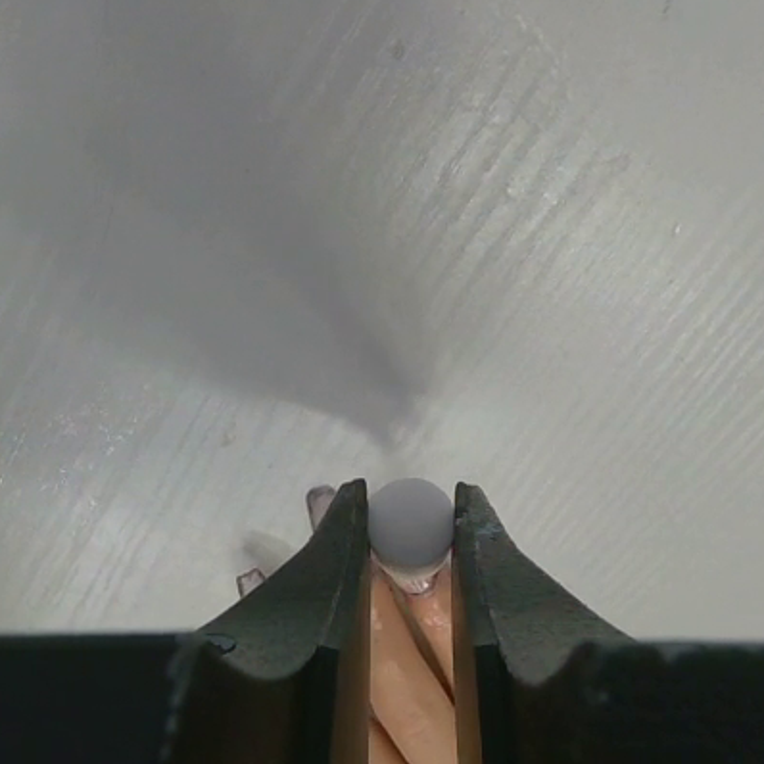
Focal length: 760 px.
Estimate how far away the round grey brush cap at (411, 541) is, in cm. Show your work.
Actual size: about 1.7 cm
Edge pixels: (411, 478), (411, 576)
Apparent size = 576 - 478 = 98 px
Depth = focal length * actual size / apparent size = 760 * 1.7 / 98 = 13.2 cm
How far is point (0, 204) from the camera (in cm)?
12.9
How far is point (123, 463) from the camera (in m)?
0.159
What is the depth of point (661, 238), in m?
0.154
